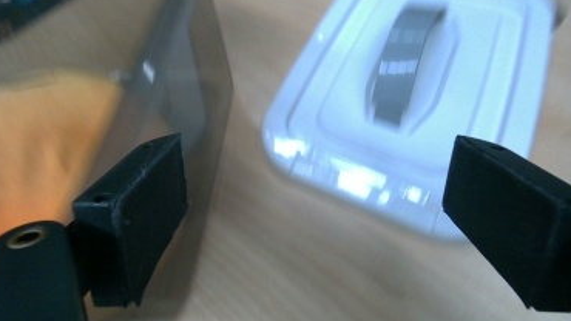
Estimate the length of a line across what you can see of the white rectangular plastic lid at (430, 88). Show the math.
Physical size: about 17.2 cm
Opposite edges: (312, 37), (533, 132)
Apparent size = sqrt((533 - 312)^2 + (132 - 37)^2) = 241 px
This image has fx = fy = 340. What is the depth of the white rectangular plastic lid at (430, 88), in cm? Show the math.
Depth = focal length * physical size / apparent size = 340 * 17.2 / 241 = 24.3 cm
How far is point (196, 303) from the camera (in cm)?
19.6
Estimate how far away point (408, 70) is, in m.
0.215
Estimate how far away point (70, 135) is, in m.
0.196
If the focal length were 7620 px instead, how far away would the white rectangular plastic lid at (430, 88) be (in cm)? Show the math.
Depth = focal length * physical size / apparent size = 7620 * 17.2 / 241 = 543.8 cm
